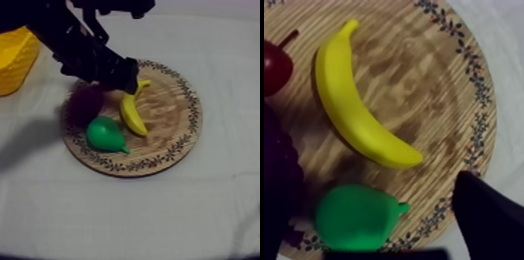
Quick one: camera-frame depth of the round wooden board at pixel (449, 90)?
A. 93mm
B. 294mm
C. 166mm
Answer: B. 294mm
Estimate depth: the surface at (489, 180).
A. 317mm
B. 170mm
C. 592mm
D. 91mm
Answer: A. 317mm
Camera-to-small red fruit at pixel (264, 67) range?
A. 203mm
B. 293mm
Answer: A. 203mm
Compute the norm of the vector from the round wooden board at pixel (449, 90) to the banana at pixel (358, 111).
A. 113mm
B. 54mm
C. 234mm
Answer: A. 113mm
